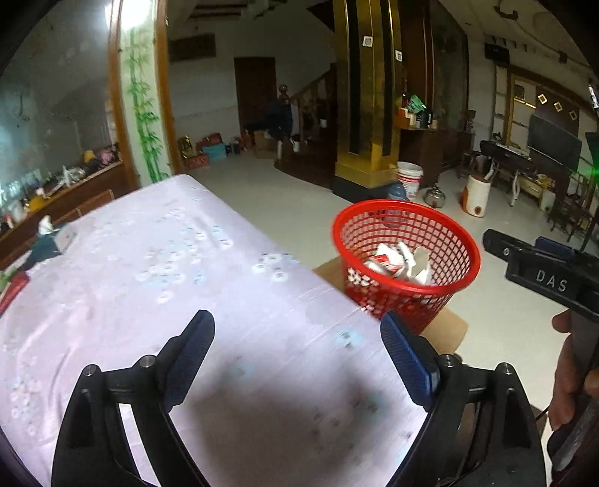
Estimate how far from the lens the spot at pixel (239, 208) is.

86 in or so.

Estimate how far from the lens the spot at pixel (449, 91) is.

104 in or so.

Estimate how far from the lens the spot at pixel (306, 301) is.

9 in or so.

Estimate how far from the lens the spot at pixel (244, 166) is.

132 in or so.

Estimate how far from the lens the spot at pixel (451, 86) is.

102 in or so.

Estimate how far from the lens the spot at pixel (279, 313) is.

8 in or so.

